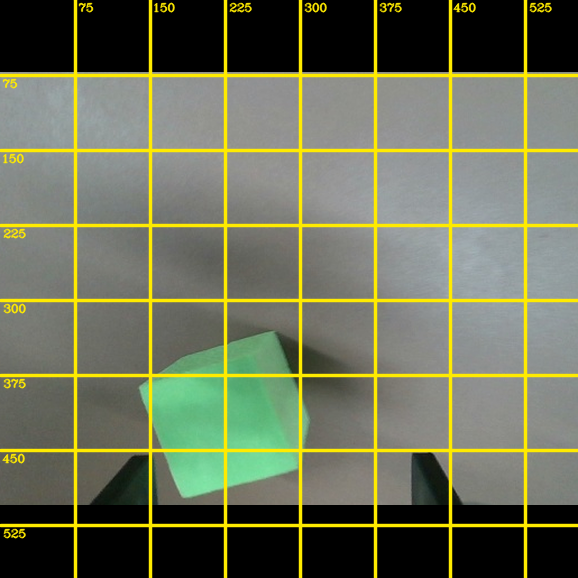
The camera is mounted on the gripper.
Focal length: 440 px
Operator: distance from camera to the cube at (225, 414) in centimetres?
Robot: 19.6
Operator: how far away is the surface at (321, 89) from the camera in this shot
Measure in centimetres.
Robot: 23.9
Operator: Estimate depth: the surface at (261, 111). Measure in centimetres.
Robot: 24.5
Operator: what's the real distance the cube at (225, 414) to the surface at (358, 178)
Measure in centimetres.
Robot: 14.2
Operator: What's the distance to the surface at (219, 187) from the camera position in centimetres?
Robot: 25.3
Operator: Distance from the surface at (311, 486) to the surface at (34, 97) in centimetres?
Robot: 28.6
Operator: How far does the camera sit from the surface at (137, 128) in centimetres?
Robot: 25.8
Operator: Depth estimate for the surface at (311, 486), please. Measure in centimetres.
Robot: 26.1
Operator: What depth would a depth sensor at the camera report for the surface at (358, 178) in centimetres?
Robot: 24.0
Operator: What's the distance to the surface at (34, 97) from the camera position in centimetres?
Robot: 26.7
